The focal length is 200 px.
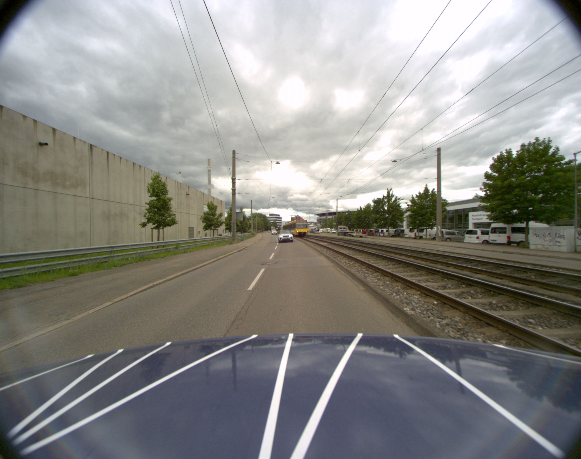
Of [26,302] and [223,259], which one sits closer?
[26,302]

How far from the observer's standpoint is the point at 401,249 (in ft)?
46.8

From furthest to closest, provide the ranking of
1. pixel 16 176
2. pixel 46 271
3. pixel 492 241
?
1. pixel 492 241
2. pixel 16 176
3. pixel 46 271

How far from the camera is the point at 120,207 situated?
16017 millimetres

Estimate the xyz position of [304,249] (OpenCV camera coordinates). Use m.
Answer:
(1.06, 1.39, 16.41)

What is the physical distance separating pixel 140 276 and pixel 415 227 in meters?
31.9

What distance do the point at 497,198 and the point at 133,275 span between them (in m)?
25.2

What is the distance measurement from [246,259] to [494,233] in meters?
24.7

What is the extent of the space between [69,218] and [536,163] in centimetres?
3320

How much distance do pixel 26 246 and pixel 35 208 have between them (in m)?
1.97

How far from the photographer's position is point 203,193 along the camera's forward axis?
31.5 metres

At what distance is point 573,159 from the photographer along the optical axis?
568 inches

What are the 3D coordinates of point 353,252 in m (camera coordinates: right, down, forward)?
(4.03, 1.37, 13.23)

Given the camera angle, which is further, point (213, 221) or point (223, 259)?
point (213, 221)

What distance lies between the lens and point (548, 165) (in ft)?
49.3

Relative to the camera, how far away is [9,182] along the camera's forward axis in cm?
971

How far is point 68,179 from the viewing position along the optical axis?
12284 mm

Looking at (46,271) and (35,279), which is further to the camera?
(46,271)

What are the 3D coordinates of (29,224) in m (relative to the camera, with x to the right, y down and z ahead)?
(-13.42, -0.36, 10.43)

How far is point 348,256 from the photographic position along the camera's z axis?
1098 centimetres

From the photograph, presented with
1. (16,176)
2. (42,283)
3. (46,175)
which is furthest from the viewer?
(46,175)

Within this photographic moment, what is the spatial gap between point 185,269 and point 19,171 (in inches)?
392

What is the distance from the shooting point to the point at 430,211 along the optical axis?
2760cm
